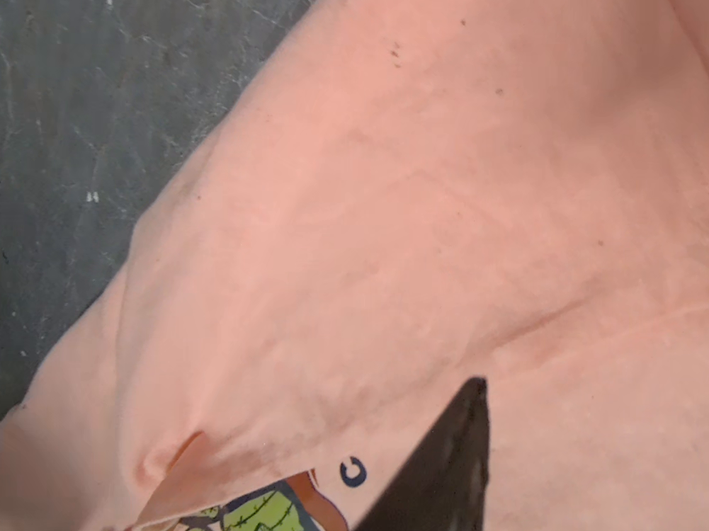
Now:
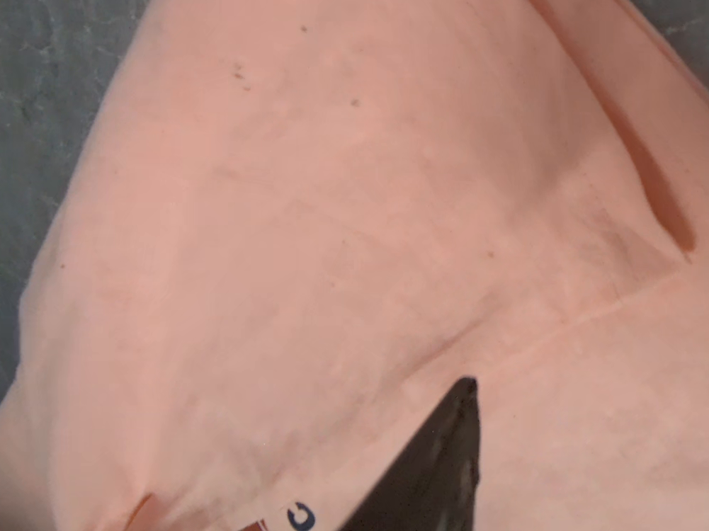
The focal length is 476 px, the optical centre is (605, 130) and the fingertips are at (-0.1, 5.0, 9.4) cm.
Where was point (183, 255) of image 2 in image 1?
[297, 205]
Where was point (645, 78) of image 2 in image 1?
out of view
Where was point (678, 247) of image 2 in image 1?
out of view
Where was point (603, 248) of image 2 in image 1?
out of view
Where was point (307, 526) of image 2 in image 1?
[357, 481]
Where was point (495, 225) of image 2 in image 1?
[610, 217]
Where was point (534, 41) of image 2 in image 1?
[680, 62]
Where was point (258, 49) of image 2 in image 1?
[418, 34]
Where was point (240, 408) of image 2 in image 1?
[317, 356]
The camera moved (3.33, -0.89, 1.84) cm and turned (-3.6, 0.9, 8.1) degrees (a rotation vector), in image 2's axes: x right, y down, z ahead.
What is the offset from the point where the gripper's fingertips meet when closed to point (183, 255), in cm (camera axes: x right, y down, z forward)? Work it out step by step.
In image 1: (297, 205)
Lens distortion: small
With the camera's turn undone = (297, 205) rotated by (3.6, -0.9, -8.1) degrees = (301, 218)
Disparity in x = 301 − 183 = 118 px
Pixels from centre = 301 − 605 = -304 px
Depth = (focal length × move right − pixels from centre × move ahead) ÷ disparity = (476 × 3.33 − (-304) × 1.84) ÷ 118 = (1585.08 − (-559.36)) ÷ 118 = 2144.44 ÷ 118 = 18.2 cm
Right of the camera ≈ -16.1 cm
Down from the camera ≈ 4.5 cm
Offset = (right, down, depth) − fingertips = (-16.1, 4.5, 18.2) − (-0.1, 5.0, 9.4) = (-16.0, -0.5, 8.8) cm
Between the fingers? no
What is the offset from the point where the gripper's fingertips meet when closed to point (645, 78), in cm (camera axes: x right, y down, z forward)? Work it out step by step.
In image 1: out of view, so can't triangulate
Estimated depth ≈ 11.4 cm
Right of the camera = (x − centre x) × depth ÷ focal length = (645 − 605) × 11.4 ÷ 476 = 1.0 cm
Down from the camera = (y − centre y) × depth ÷ focal length = (78 − 130) × 11.4 ÷ 476 = -1.2 cm
Offset = (right, down, depth) − fingertips = (1.0, -1.2, 11.4) − (-0.1, 5.0, 9.4) = (1.1, -6.2, 2.0) cm
Between the fingers? no
